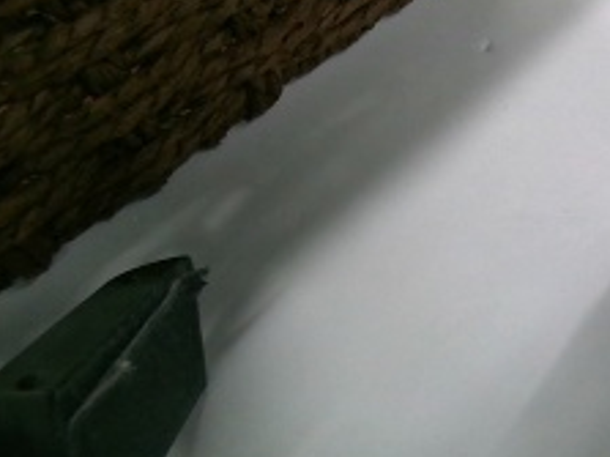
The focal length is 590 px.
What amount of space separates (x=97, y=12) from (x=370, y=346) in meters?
0.066

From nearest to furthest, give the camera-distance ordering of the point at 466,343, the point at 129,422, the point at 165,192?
the point at 129,422
the point at 466,343
the point at 165,192

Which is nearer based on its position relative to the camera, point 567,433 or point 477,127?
point 567,433

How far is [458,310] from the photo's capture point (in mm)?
102

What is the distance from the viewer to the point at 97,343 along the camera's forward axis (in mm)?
69

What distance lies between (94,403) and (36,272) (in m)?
0.053

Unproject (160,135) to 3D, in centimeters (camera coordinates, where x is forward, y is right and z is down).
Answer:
(10.8, -2.5, -1.6)

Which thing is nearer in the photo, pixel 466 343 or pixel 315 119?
pixel 466 343

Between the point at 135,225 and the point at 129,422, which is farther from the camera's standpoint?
the point at 135,225

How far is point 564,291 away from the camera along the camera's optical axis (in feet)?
0.332

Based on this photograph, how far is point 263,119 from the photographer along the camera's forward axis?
127 millimetres

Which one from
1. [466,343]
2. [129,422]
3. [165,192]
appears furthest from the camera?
[165,192]

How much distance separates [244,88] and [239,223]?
25 mm

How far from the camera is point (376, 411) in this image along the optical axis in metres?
0.095

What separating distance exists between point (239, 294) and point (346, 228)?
2.3 cm

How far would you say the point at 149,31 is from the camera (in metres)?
0.098

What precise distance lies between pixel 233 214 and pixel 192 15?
0.118ft

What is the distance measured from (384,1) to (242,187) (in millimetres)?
51

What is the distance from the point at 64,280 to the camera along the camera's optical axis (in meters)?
0.114

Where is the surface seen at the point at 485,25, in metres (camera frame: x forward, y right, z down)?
(0.135, 0.042, -0.047)

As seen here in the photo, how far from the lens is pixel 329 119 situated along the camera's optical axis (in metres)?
0.126

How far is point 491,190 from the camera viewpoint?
0.113m

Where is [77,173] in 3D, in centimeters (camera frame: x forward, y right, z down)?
(10.3, -3.6, -0.9)
